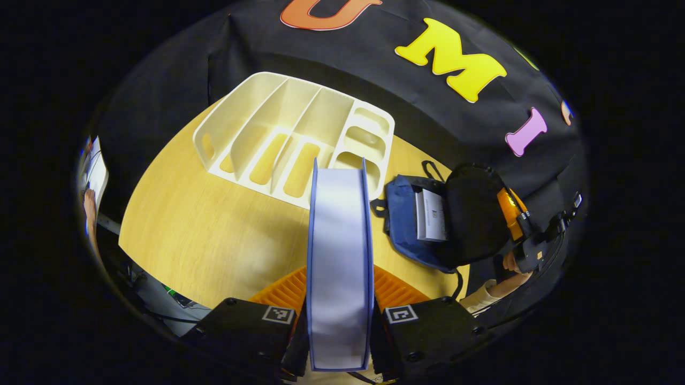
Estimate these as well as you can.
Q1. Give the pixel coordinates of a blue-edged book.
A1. [339, 267]

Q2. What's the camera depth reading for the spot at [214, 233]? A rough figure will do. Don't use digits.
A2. Twenty-five centimetres.

